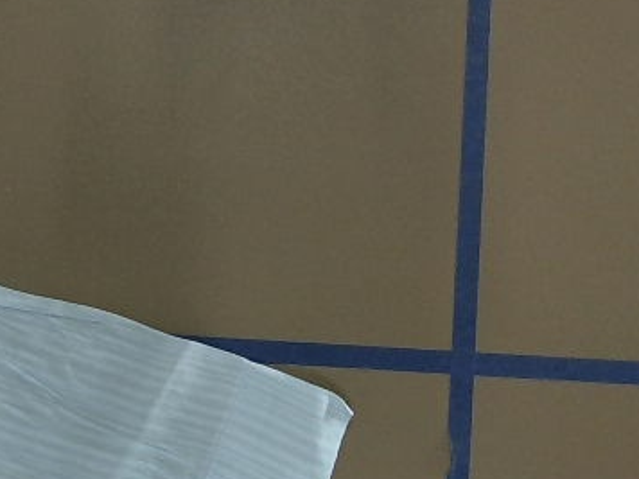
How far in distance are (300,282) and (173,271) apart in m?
0.055

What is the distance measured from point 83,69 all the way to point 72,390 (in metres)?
0.140

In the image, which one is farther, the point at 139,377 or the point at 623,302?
the point at 623,302

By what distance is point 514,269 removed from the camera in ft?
1.201

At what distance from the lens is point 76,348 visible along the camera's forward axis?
34.5cm

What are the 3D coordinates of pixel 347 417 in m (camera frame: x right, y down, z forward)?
(0.012, 0.075, 0.350)

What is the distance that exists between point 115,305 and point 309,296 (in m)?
0.084

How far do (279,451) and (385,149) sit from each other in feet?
0.449

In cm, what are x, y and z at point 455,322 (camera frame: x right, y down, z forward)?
(5.7, 3.5, 36.2)

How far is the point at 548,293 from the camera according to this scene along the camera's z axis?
1.202 feet

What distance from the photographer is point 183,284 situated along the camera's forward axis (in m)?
0.353

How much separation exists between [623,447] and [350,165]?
16.5 centimetres

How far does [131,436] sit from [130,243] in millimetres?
83

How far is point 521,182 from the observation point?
0.370m

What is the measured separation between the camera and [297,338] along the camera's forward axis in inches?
13.99

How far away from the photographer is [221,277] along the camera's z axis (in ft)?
1.164

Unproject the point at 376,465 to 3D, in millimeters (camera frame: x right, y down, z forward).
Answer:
(24, 96, 353)

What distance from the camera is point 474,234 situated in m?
0.366

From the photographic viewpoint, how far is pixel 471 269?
36.4 cm
